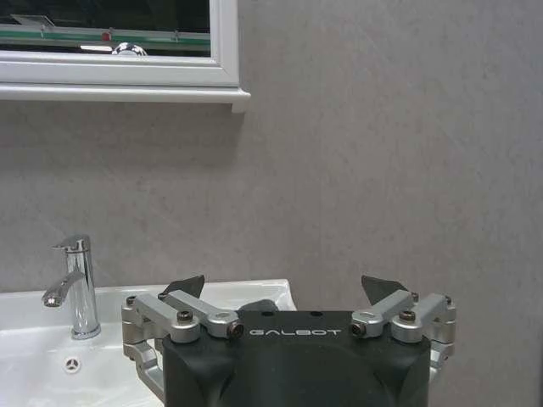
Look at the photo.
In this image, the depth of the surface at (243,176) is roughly 0.699 metres.
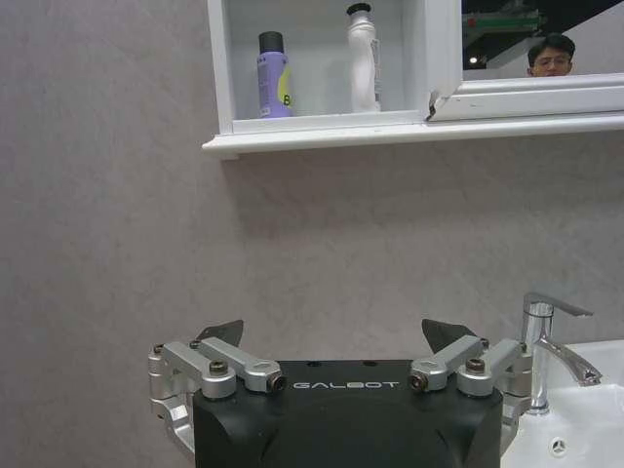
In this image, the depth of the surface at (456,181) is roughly 0.622 metres.
